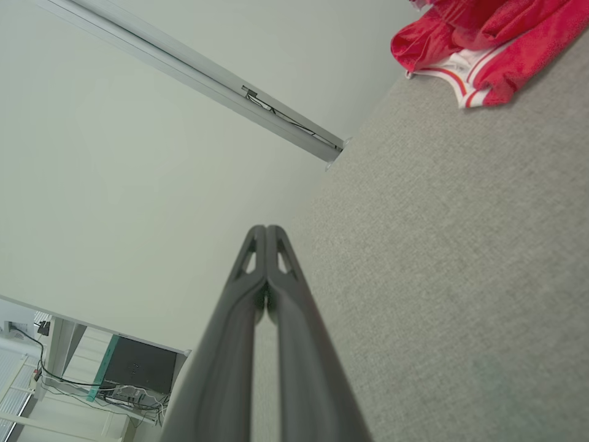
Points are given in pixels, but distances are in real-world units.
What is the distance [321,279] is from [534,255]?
0.177 metres

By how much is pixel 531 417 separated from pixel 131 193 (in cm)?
82.9

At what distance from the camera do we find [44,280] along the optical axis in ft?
3.045

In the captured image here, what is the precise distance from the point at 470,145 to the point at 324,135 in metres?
0.510

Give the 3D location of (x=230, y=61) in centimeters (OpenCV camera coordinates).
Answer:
(-12.9, -32.0, 58.8)

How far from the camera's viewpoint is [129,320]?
1.076m

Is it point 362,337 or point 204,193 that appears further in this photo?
point 204,193

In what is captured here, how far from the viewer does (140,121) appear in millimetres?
643

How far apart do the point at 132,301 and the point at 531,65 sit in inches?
45.39

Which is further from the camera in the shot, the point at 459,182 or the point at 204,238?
the point at 204,238

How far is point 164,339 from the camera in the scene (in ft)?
3.806

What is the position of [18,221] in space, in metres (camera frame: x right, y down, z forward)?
(-0.786, 0.003, 0.779)

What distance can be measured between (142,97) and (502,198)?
0.670 m

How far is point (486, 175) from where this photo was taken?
0.195 m

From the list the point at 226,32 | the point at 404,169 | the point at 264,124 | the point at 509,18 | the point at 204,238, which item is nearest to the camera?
the point at 509,18

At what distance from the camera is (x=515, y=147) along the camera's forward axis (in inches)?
7.35

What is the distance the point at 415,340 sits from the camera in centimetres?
18.8

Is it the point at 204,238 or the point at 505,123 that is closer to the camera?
the point at 505,123

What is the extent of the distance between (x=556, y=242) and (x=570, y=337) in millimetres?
44

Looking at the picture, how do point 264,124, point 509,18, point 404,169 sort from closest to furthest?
1. point 509,18
2. point 404,169
3. point 264,124

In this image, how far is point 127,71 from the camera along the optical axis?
0.579m

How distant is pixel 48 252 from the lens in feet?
2.802

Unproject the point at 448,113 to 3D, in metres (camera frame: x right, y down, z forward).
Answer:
(0.124, -0.087, 0.251)
